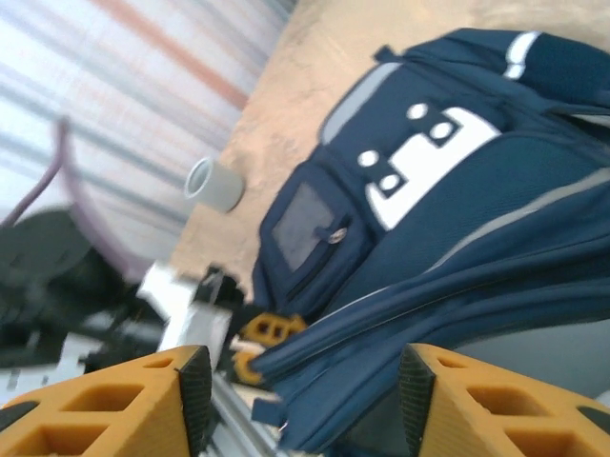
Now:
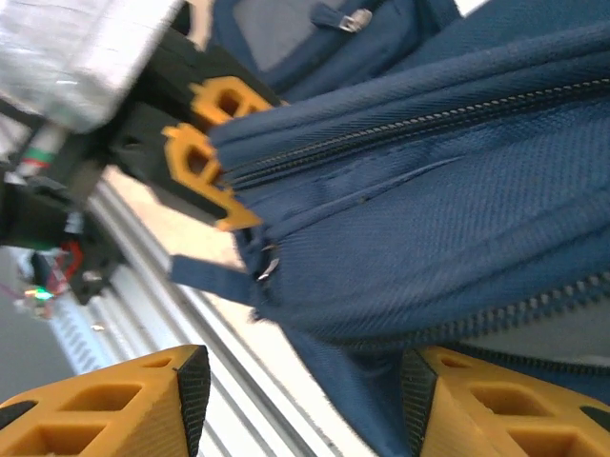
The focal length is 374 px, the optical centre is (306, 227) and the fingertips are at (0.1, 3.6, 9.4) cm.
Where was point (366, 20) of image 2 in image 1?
[340, 235]
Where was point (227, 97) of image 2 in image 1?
[261, 324]
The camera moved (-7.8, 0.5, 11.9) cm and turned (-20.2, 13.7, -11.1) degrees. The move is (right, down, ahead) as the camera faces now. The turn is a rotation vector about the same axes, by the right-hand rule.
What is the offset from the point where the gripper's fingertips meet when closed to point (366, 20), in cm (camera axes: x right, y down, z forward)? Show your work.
Same point in image 1: (340, 235)
Lens distortion: small
Corrected for the turn = (340, 235) rotated by (20.2, -13.7, 11.1) degrees = (260, 96)
Disparity in x = 260 - 366 = -106 px
Pixels from centre = 260 - 306 = -46 px
Depth = (focal length * move right - pixels from centre * move ahead) / disparity = (374 * (-7.8) - (-46) * 11.9) / (-106) = (-2917.2 - (-547.4)) / (-106) = -2369.8 / (-106) = 22.4 cm
Right of the camera: about 3.6 cm
Down from the camera: about -12.6 cm
Offset = (right, down, depth) - fingertips = (3.6, -12.6, 22.4) - (0.1, 3.6, 9.4) = (3.5, -16.2, 13.0) cm
Between the fingers? no
